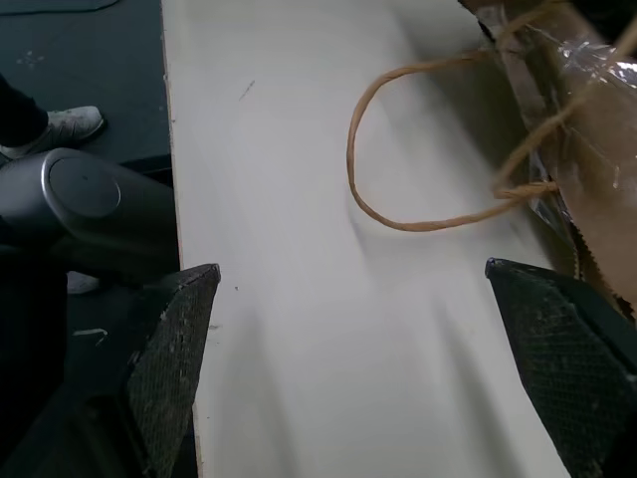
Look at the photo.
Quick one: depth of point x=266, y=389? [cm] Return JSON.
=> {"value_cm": 14.7}
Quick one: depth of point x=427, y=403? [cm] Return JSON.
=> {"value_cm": 14.7}
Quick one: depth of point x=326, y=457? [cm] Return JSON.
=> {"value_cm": 13.8}
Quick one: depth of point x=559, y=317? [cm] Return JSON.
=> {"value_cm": 7.2}
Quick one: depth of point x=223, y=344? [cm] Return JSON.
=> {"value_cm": 15.3}
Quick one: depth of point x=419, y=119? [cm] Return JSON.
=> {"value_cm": 20.7}
